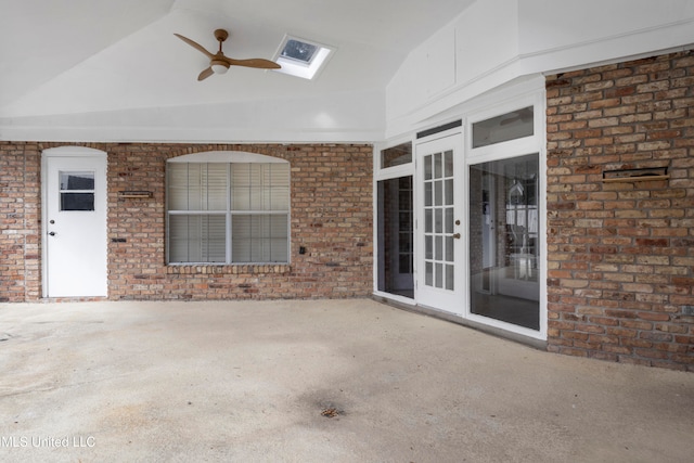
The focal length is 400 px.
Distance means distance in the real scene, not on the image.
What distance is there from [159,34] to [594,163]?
15.3ft

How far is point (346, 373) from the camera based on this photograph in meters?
2.98

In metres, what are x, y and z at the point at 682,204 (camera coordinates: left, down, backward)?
(-2.49, -0.20, -2.97)

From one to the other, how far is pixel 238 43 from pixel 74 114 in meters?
2.68

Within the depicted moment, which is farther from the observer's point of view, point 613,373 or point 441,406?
point 613,373

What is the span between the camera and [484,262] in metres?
4.41

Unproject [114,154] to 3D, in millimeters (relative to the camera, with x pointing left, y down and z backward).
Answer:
(3369, -1115, -5797)

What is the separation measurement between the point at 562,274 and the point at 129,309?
505cm

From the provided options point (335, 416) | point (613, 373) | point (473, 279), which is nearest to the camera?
point (335, 416)

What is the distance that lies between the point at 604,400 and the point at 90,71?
627cm

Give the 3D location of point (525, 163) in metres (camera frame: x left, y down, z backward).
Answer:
(-1.70, -0.65, -3.81)

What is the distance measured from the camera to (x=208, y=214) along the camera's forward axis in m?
5.97

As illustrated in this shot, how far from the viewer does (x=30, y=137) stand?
220 inches

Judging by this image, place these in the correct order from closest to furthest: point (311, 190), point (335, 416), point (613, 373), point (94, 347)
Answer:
1. point (335, 416)
2. point (613, 373)
3. point (94, 347)
4. point (311, 190)

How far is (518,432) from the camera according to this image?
212cm

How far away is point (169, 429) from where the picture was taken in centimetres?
215

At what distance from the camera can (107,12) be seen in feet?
13.2

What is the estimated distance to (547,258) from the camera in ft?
11.4

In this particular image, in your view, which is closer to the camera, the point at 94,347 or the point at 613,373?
the point at 613,373

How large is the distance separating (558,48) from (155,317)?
4.99 m

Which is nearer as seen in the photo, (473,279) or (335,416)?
(335,416)

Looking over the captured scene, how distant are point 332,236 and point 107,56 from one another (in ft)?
11.9

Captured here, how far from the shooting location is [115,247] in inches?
227
